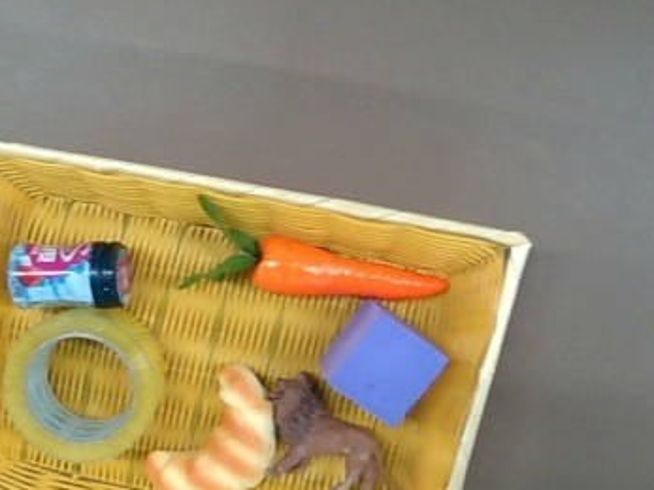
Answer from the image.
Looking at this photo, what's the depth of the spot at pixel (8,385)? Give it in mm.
499 millimeters
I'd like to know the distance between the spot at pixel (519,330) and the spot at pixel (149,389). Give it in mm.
281 millimeters
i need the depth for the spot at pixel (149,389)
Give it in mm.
507 millimeters
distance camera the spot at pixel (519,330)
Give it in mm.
567 millimeters
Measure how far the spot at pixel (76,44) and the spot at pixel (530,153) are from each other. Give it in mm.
346 millimeters
